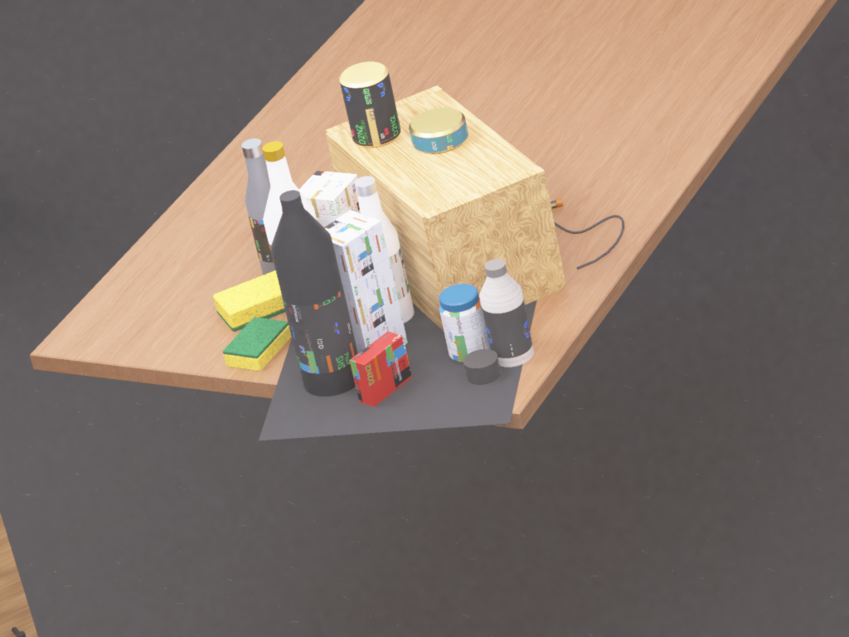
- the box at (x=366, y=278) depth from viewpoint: 4.85 m.
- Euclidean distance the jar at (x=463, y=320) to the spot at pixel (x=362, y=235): 0.19 m.
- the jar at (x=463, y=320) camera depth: 4.83 m.
